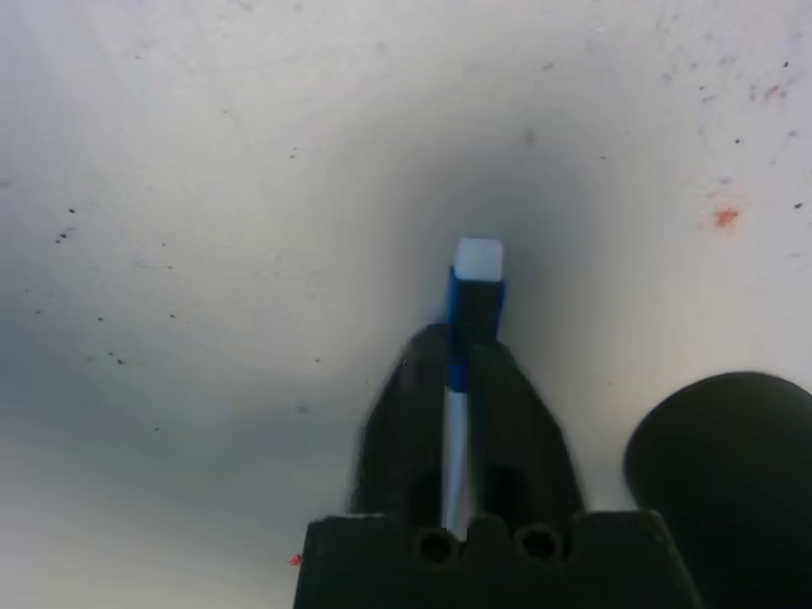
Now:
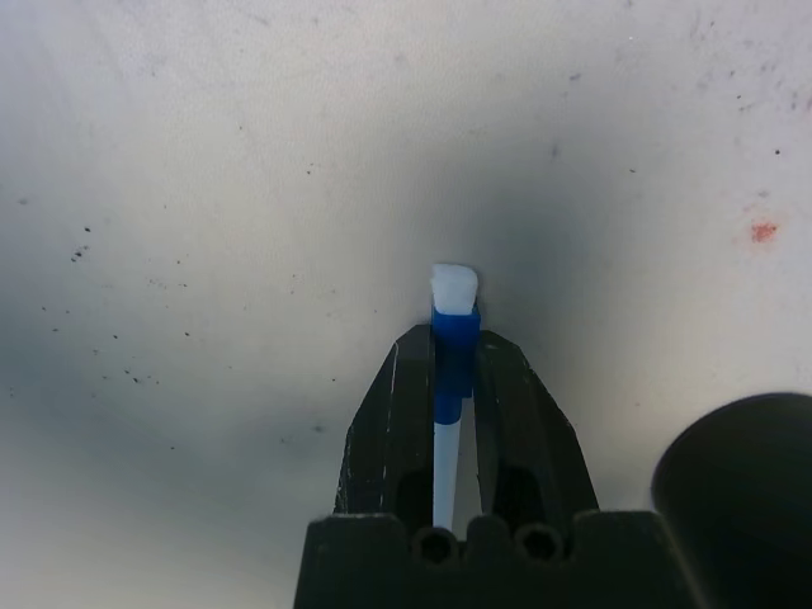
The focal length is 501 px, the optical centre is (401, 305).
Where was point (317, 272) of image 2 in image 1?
[301, 254]
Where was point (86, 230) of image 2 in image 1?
[71, 211]
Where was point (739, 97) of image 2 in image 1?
[701, 88]
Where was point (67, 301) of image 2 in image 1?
[52, 283]
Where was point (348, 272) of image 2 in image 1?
[330, 254]
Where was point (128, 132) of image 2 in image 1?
[114, 115]
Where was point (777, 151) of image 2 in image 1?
[737, 140]
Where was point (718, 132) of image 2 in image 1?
[683, 121]
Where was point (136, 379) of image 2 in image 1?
[121, 362]
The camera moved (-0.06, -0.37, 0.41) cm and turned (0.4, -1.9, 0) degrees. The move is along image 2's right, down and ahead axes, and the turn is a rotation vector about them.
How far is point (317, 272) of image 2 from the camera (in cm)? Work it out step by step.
In image 1: (301, 254)
Lens distortion: small
Corrected for the turn = (301, 254) rotated by (-0.4, 1.9, 0) degrees = (318, 258)
Shift in y = 258 - 272 = -14 px
Pixels from centre = 258 - 305 = -47 px
Depth = (focal length × move down - pixels from centre × move ahead) / shift = (501 × (-0.37) - (-47) × 0.41) / (-14) = (-185.37 - (-19.27)) / (-14) = -166.1 / (-14) = 11.9 cm
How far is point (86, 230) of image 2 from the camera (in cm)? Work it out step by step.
In image 1: (71, 211)
Lens distortion: small
Corrected for the turn = (71, 211) rotated by (-0.4, 1.9, 0) degrees = (95, 217)
Shift in y = 217 - 230 = -13 px
Pixels from centre = 217 - 305 = -88 px
Depth = (focal length × move down - pixels from centre × move ahead) / shift = (501 × (-0.37) - (-88) × 0.41) / (-13) = (-185.37 - (-36.08)) / (-13) = -149.29 / (-13) = 11.5 cm
